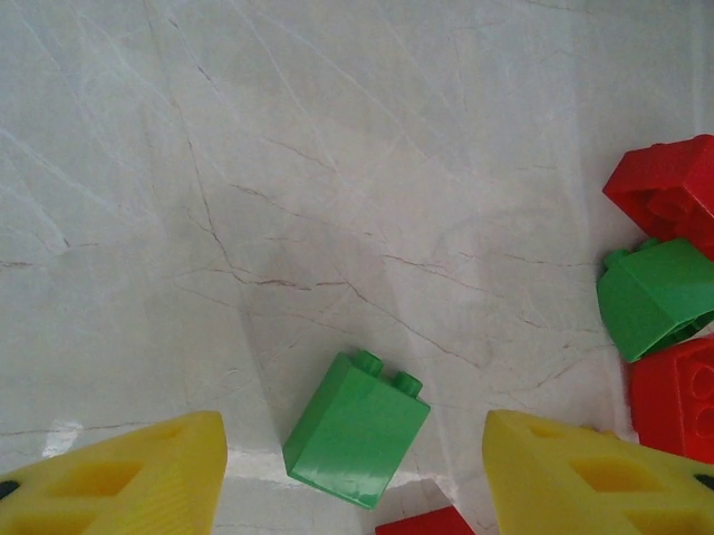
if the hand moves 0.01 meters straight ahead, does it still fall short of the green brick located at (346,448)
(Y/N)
Y

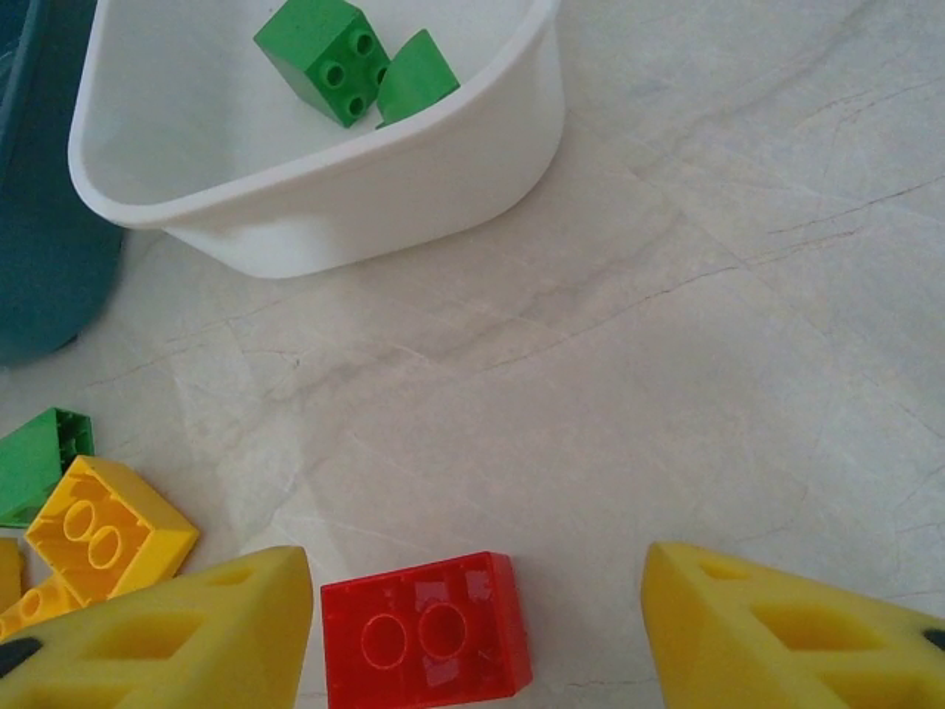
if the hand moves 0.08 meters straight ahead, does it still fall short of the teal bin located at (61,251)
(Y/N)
Y

